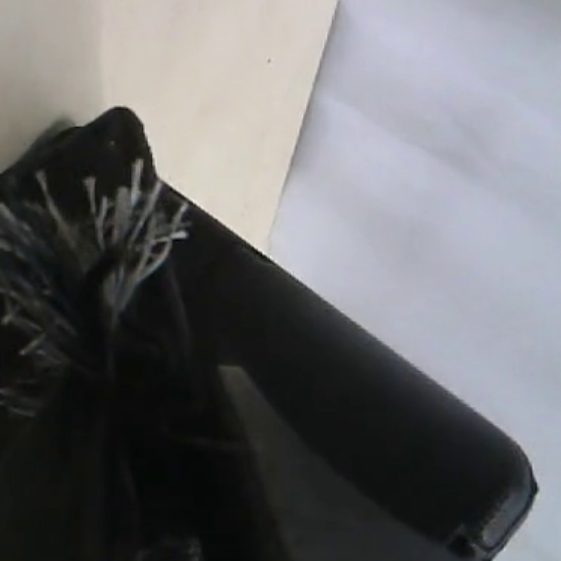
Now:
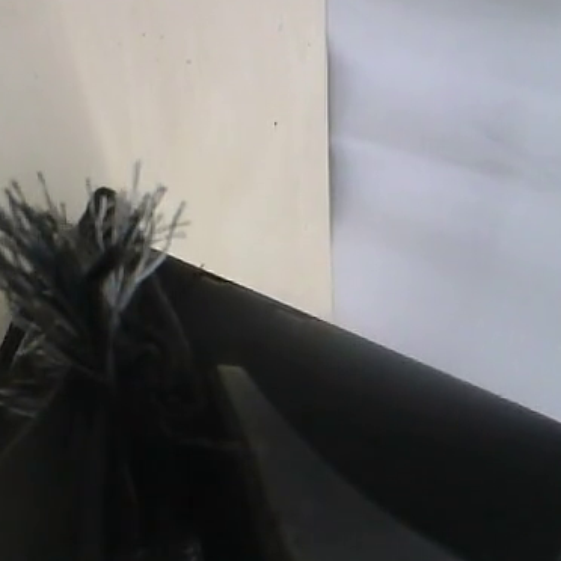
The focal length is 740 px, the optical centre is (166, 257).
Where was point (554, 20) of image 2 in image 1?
out of view
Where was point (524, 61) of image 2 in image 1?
[523, 66]
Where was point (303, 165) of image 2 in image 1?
[282, 110]
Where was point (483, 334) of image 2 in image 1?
[397, 315]
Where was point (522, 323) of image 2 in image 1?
[436, 314]
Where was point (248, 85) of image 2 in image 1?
[256, 12]
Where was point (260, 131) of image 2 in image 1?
[253, 64]
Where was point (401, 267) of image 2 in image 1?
[341, 234]
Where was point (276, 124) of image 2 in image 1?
[270, 61]
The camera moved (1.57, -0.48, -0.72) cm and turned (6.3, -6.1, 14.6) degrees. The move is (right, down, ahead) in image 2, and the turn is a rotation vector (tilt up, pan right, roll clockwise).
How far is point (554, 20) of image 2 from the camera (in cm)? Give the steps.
Same point in image 1: out of view, so can't triangulate
Estimated depth ≈ 37.5 cm
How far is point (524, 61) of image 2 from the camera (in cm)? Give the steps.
Same point in image 1: (523, 66)
Lens distortion: small
With the camera's turn undone = (523, 66) rotated by (-6.3, 6.1, -14.6) degrees = (560, 47)
Shift in x = 560 − 524 = 36 px
Pixels from centre = 560 − 166 = 394 px
Depth = (focal length × move right − pixels from centre × move ahead) ÷ shift = (740 × 1.57 − 394 × (-0.72)) ÷ 36 = (1161.8 − (-283.68)) ÷ 36 = 1445.48 ÷ 36 = 40.2 cm
